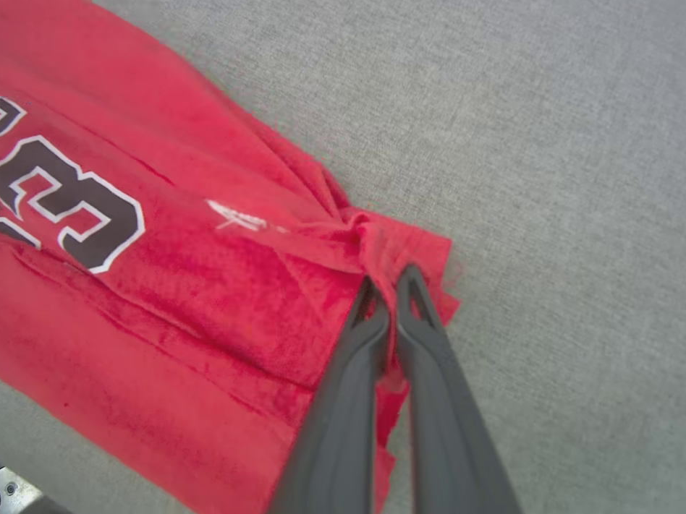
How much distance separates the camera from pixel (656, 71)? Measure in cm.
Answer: 16.6 cm
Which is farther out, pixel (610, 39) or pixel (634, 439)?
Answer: Pixel (610, 39)
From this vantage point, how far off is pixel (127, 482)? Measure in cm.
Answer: 17.3 cm
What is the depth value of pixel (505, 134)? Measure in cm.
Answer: 16.5 cm
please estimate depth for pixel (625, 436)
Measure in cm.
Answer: 14.0 cm
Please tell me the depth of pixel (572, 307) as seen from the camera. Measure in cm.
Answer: 15.0 cm
